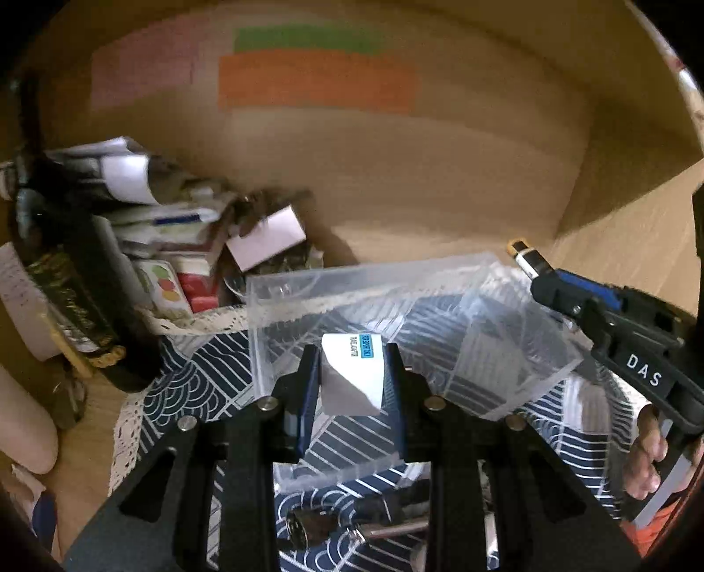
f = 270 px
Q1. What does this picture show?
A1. A black gripper holds a small white item over a clear open container on a dark patterned cloth, with a dark bottle and a pile of papers to the left and a hand holding a black device marked DAS on the right.

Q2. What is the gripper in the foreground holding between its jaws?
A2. A small white item with a blue printed patch

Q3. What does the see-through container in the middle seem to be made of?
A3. Clear plastic

Q4. Please verify whether the lens is less than 4cm from pixel (418, 384).
A4. nope

